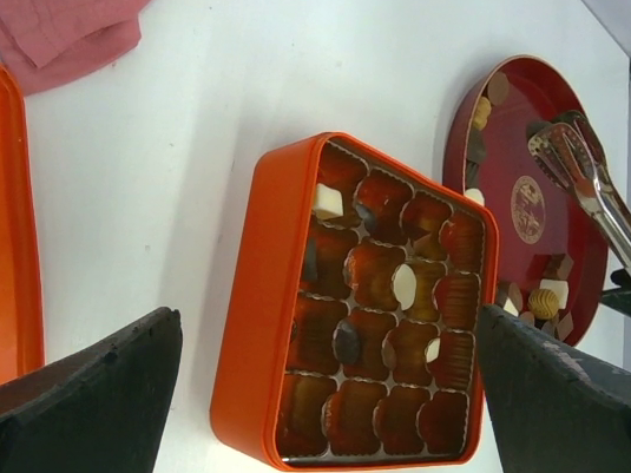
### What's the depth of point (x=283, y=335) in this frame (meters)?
0.254 meters

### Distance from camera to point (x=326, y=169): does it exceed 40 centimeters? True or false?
False

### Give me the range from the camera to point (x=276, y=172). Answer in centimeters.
29.7 centimeters

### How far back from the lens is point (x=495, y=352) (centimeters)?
12.7 centimeters

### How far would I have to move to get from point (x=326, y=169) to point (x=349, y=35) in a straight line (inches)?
5.1 inches

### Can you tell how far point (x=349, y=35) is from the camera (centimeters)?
37.8 centimeters

